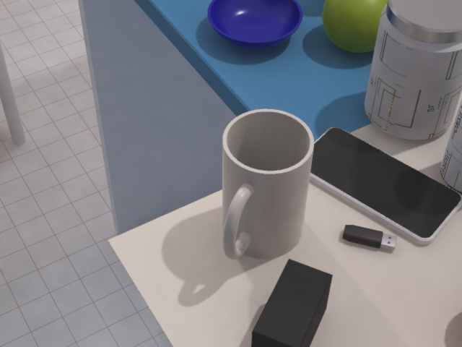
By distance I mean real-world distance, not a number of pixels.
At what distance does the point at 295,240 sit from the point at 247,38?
28.0cm

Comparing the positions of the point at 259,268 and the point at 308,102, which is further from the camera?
the point at 308,102

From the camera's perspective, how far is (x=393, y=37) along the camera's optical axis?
25.88 inches

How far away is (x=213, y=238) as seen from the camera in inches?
25.46

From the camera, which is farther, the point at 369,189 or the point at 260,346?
the point at 369,189

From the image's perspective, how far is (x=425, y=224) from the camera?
0.650 metres

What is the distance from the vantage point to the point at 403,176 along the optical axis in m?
0.686

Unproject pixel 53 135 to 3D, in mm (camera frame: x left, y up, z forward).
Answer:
(388, 83, 1664)

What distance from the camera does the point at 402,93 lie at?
0.686 m

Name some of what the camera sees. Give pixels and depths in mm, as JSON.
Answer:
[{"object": "phone", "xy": [382, 186], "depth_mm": 678}, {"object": "plug", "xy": [369, 237], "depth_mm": 638}]

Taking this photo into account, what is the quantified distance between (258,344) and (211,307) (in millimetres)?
71

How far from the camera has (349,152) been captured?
70.6cm

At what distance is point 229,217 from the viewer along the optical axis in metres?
0.558

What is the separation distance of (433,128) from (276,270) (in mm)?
214

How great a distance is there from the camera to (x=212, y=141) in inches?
56.87

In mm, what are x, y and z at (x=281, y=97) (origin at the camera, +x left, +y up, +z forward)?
(-51, 77, 770)

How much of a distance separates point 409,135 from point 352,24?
0.133m

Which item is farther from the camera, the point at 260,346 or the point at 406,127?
the point at 406,127
